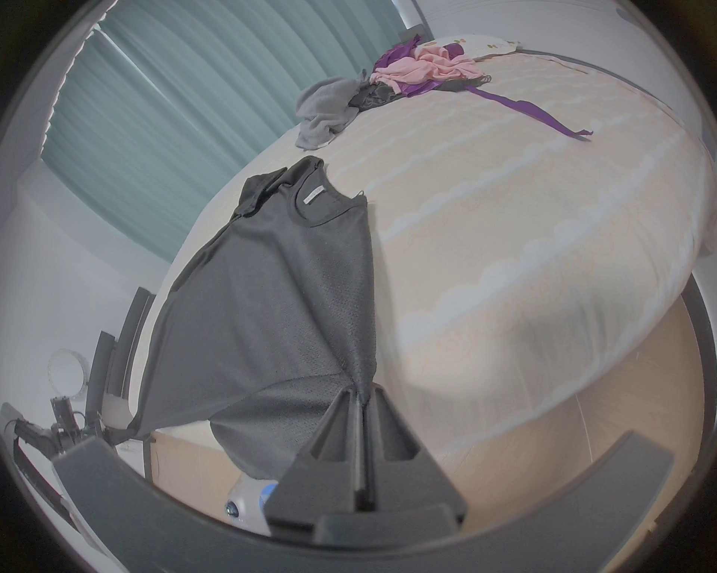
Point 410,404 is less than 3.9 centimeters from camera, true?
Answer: no
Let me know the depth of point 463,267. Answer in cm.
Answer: It's 10.5 centimeters away.
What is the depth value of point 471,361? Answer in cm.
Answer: Estimated at 8.4 centimeters.
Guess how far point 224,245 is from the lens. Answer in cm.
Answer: Somewhere near 31.0 centimeters.
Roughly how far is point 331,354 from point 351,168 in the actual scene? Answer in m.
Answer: About 0.230 meters.
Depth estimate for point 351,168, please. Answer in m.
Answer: 0.232 meters or so.
